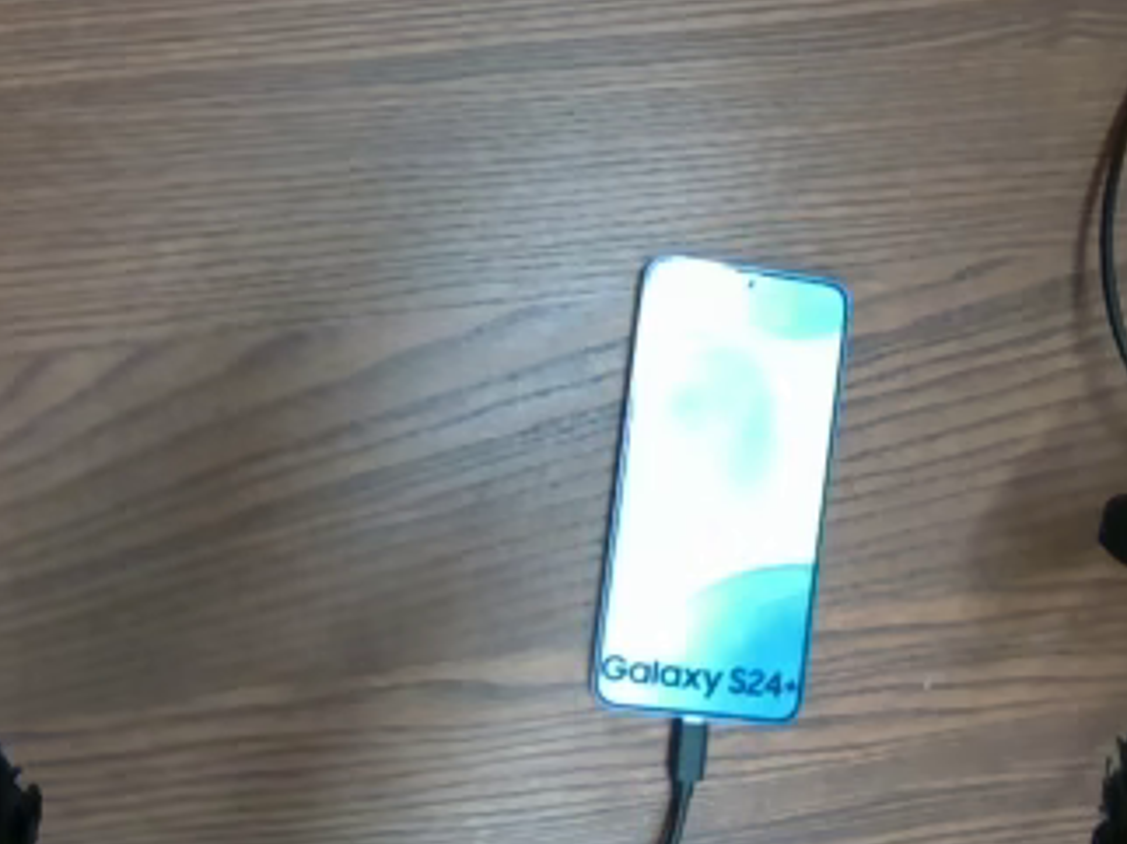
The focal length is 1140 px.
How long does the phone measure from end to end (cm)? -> 15.7 cm
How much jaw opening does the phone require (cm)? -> 7.2 cm
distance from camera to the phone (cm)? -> 40.2 cm
